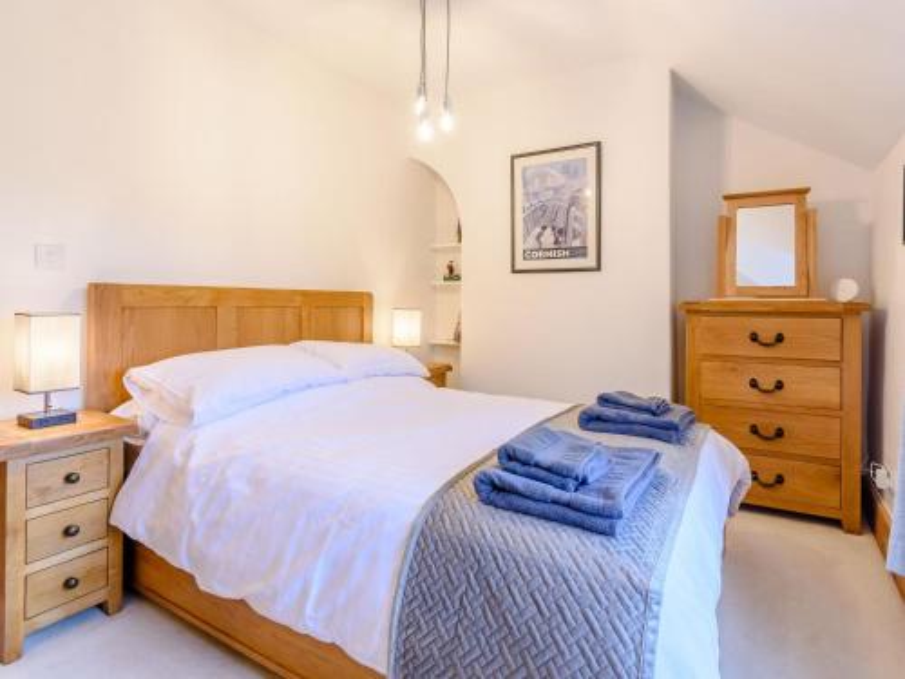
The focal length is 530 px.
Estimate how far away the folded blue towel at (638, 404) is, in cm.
196.6
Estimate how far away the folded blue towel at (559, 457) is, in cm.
129.0
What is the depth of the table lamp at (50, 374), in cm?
182.1
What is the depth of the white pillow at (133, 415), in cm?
202.1
